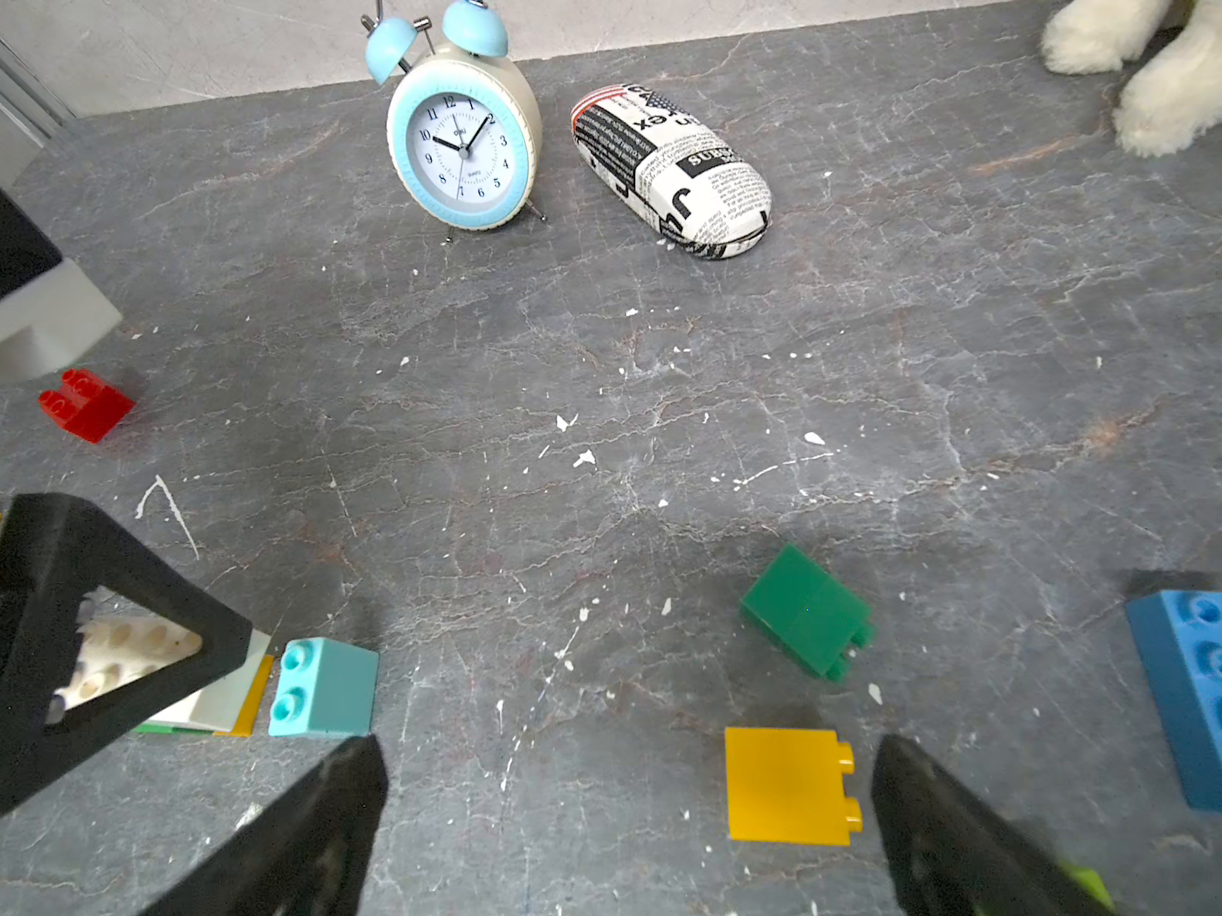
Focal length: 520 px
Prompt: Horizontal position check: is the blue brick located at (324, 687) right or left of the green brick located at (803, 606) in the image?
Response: left

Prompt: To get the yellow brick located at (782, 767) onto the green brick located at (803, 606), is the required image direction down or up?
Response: up

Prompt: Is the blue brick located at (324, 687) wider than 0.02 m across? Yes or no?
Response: yes

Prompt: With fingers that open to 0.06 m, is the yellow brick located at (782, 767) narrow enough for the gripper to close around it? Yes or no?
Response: yes

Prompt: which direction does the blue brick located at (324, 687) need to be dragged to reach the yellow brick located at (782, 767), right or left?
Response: right

